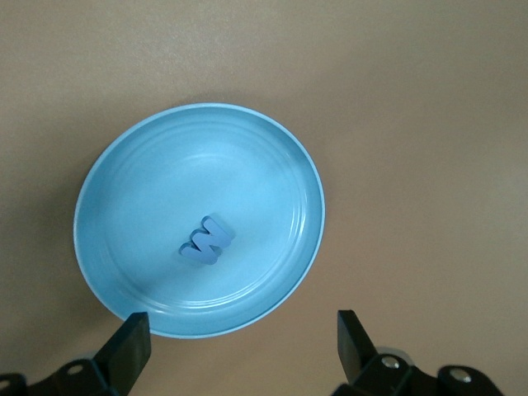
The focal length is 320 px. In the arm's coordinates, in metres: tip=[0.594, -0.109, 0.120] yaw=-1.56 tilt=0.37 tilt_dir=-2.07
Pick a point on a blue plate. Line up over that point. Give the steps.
Blue plate: pixel (199, 224)
Spot straight below the gripper: (208, 234)
Error right in the image ~ -0.006 m
Error up in the image ~ 0.007 m
Image right, in the arm's axes = (cos(yaw), sin(yaw)) = (cos(-1.56), sin(-1.56)) = (0.011, -1.000)
Image up, in the arm's axes = (-sin(yaw), cos(yaw)) = (1.000, 0.011)
Move = error right * image right + error up * image up = -0.006 * (0.011, -1.000) + 0.007 * (1.000, 0.011) = (0.007, 0.006) m
Target = tip + move = (0.594, -0.109) + (0.007, 0.006) = (0.601, -0.103) m
Distance to move = sqrt(0.007**2 + 0.006**2) = 0.009 m
Already lined up (within 0.02 m)? 0.009 < 0.02, so yes
